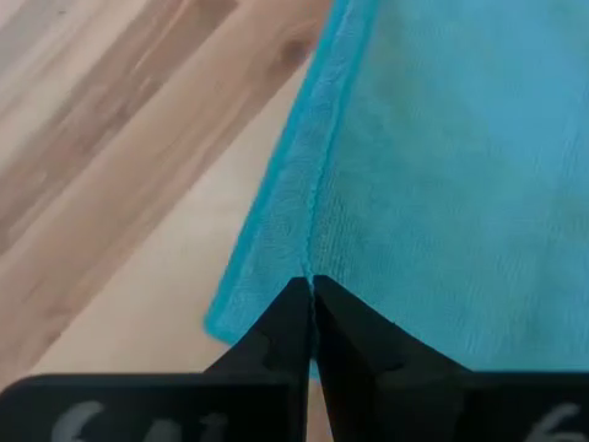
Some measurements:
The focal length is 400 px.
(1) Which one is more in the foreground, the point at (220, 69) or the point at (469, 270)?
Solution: point at (469, 270)
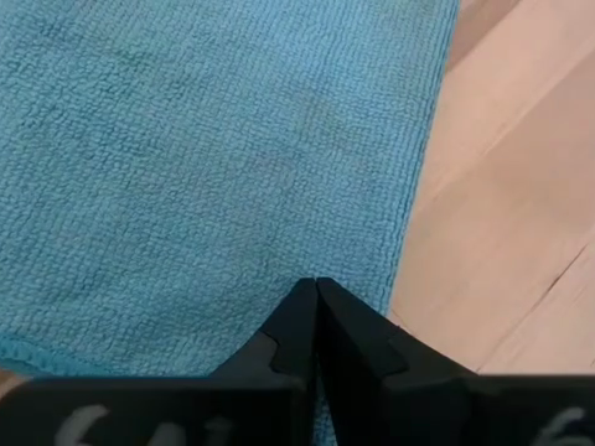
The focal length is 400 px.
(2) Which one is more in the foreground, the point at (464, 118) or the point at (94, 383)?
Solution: point at (94, 383)
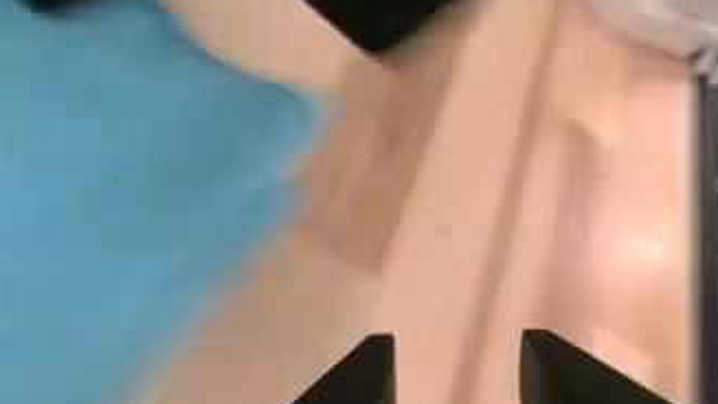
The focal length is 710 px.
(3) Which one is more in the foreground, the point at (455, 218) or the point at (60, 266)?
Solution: point at (60, 266)
